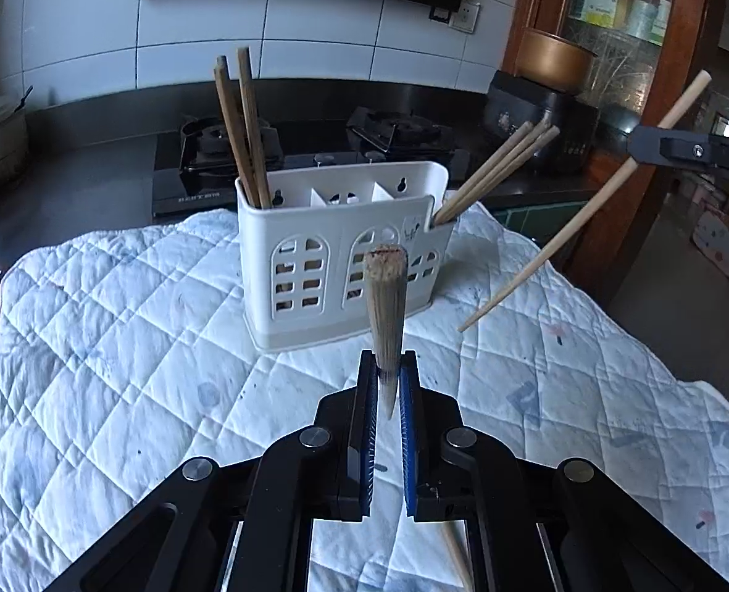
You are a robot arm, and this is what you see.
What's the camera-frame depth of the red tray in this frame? Not visible
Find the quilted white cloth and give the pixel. (x=139, y=360)
